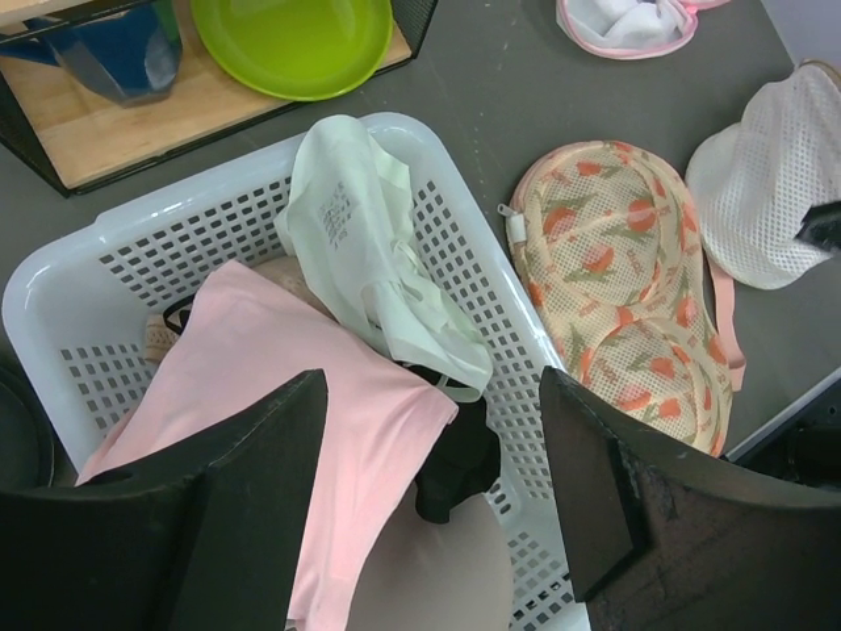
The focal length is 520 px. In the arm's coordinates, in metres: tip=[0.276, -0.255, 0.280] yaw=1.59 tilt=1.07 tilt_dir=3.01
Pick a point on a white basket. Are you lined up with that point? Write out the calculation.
White basket: at (80, 299)
Where the gripper would land if lowered vertically: (370, 394)
Error right in the image ≈ -0.161 m
Error up in the image ≈ 0.055 m
Image right, in the arm's axes = (cos(yaw), sin(yaw)) = (cos(1.59), sin(1.59)) = (-0.019, 1.000)
Image up, in the arm's axes = (-sin(yaw), cos(yaw)) = (-1.000, -0.019)
Move = error right × image right + error up × image up = -0.161 × (-0.019, 1.000) + 0.055 × (-1.000, -0.019) = (-0.052, -0.162) m
New position = tip + move = (0.276, -0.255) + (-0.052, -0.162) = (0.224, -0.417) m
Length of the move = √((-0.052)² + (-0.162)²) = 0.170 m
Lined up (within 0.02 m)? 0.170 ≥ 0.02, so no
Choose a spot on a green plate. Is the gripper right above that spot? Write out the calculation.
Green plate: at (293, 49)
Where the gripper would land if lowered vertically: (370, 394)
Error right in the image ≈ -0.052 m
Error up in the image ≈ 0.271 m
Image right, in the arm's axes = (cos(yaw), sin(yaw)) = (cos(1.59), sin(1.59)) = (-0.019, 1.000)
Image up, in the arm's axes = (-sin(yaw), cos(yaw)) = (-1.000, -0.019)
Move = error right × image right + error up × image up = -0.052 × (-0.019, 1.000) + 0.271 × (-1.000, -0.019) = (-0.270, -0.057) m
New position = tip + move = (0.276, -0.255) + (-0.270, -0.057) = (0.006, -0.312) m
Length of the move = √((-0.270)² + (-0.057)²) = 0.276 m
Lined up (within 0.02 m)? 0.276 ≥ 0.02, so no
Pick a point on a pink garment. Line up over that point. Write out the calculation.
Pink garment: at (252, 335)
Where the gripper would land if lowered vertically: (370, 394)
Error right in the image ≈ -0.063 m
Error up in the image ≈ 0.033 m
Image right, in the arm's axes = (cos(yaw), sin(yaw)) = (cos(1.59), sin(1.59)) = (-0.019, 1.000)
Image up, in the arm's axes = (-sin(yaw), cos(yaw)) = (-1.000, -0.019)
Move = error right × image right + error up × image up = -0.063 × (-0.019, 1.000) + 0.033 × (-1.000, -0.019) = (-0.032, -0.064) m
New position = tip + move = (0.276, -0.255) + (-0.032, -0.064) = (0.244, -0.319) m
Length of the move = √((-0.032)² + (-0.064)²) = 0.072 m
Already lined up (within 0.02 m)? 0.072 ≥ 0.02, so no
